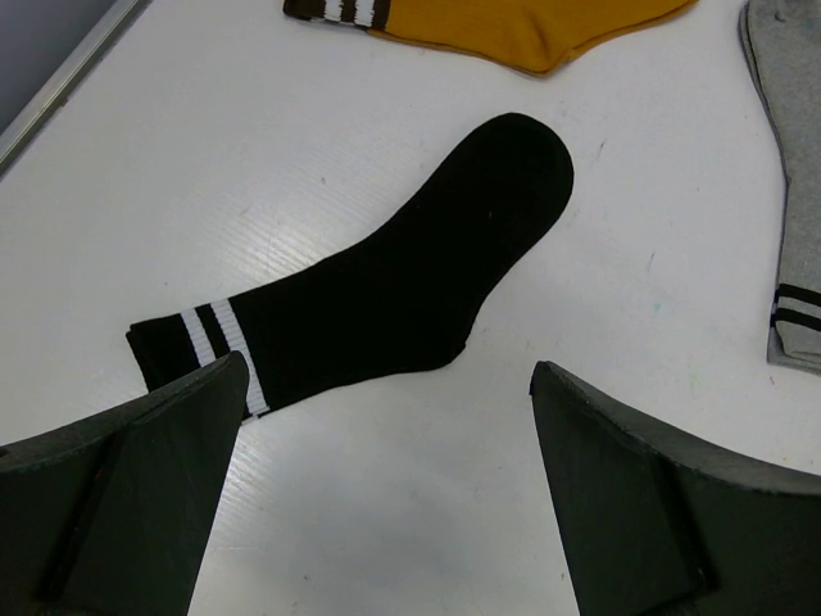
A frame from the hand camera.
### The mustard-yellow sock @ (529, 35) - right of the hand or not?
yes

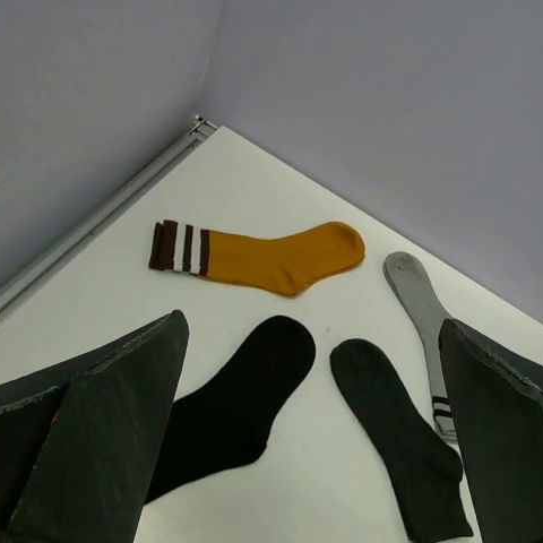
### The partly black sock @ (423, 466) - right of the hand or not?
yes

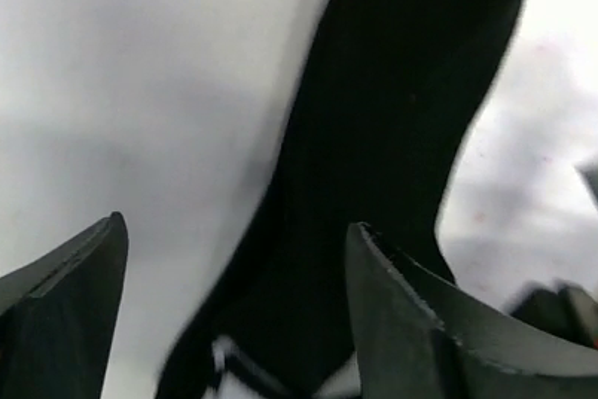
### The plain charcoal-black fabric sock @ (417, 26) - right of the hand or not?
yes

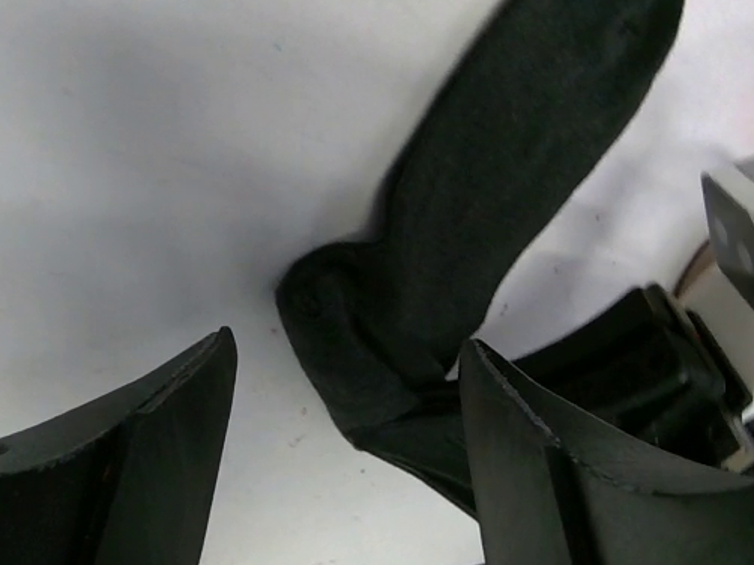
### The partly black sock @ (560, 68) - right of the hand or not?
yes

